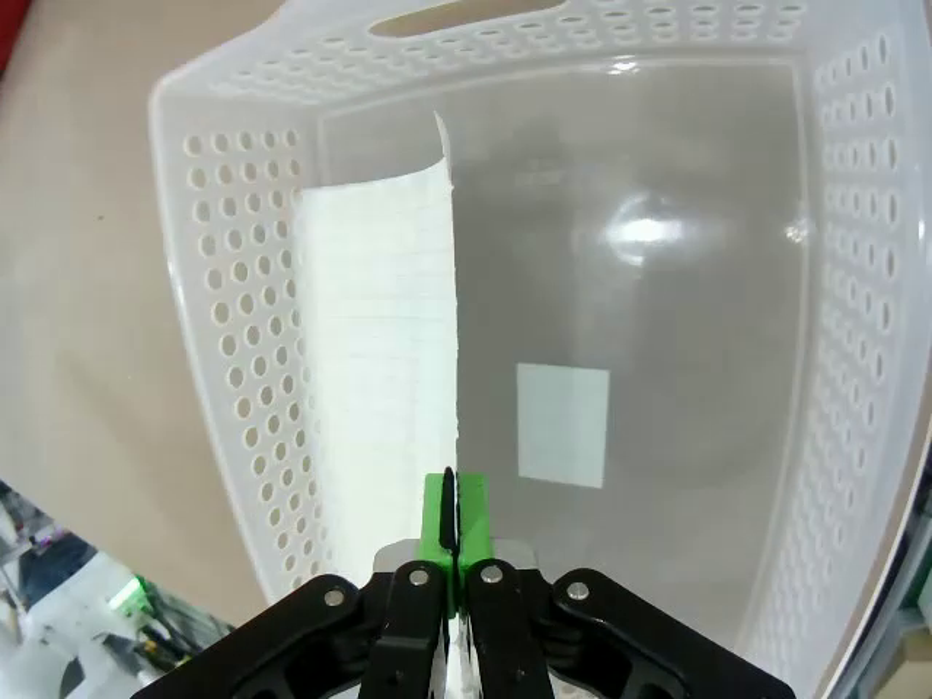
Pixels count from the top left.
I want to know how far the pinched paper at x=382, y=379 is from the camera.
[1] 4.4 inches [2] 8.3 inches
2
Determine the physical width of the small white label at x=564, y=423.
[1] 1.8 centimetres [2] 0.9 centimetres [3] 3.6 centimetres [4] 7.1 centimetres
3
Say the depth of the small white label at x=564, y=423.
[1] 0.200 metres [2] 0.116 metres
1
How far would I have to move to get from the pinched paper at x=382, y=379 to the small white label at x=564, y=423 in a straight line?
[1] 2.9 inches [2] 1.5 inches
1
